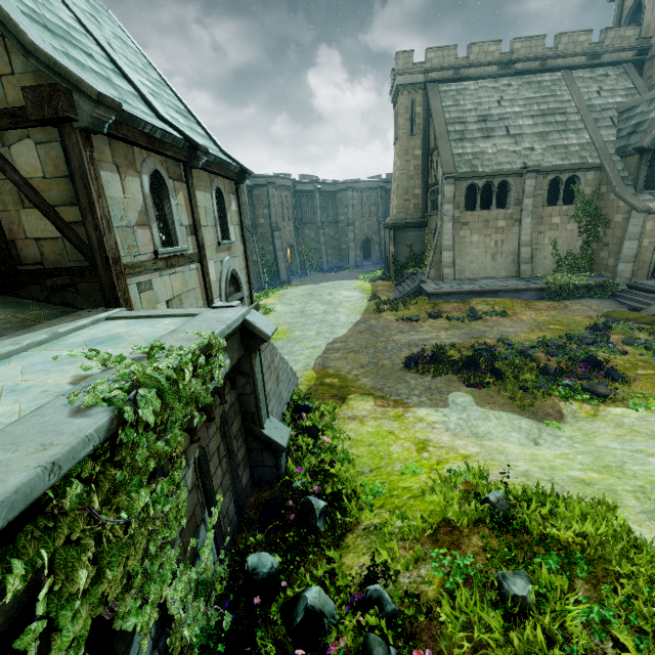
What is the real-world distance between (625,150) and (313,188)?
90.4ft

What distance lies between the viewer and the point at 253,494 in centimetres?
702

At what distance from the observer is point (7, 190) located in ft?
20.7

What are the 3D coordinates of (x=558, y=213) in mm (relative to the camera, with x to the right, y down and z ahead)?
(14898, -7366, 21141)

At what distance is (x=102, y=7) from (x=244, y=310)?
14.2 meters

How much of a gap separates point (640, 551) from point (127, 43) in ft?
59.8

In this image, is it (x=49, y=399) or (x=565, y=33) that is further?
(x=565, y=33)

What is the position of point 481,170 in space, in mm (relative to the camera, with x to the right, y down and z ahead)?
(9752, -9946, 20734)

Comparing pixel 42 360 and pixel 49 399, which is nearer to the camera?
pixel 49 399

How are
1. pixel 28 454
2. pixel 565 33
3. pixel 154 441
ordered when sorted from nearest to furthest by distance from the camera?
1. pixel 28 454
2. pixel 154 441
3. pixel 565 33

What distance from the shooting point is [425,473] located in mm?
6426

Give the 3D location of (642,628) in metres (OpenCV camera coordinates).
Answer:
(3.23, 3.09, 3.36)

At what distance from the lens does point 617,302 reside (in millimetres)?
17953

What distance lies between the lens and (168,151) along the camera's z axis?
8.38m

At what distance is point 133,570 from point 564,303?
857 inches

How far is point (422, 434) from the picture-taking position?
8.30 metres

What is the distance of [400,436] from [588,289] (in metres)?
17.6

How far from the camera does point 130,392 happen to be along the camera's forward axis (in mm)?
3031

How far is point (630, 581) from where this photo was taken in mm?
3750

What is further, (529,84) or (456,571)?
(529,84)

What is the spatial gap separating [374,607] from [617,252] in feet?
77.8

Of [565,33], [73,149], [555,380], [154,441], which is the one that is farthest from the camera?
[565,33]

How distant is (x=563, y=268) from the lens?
2169cm
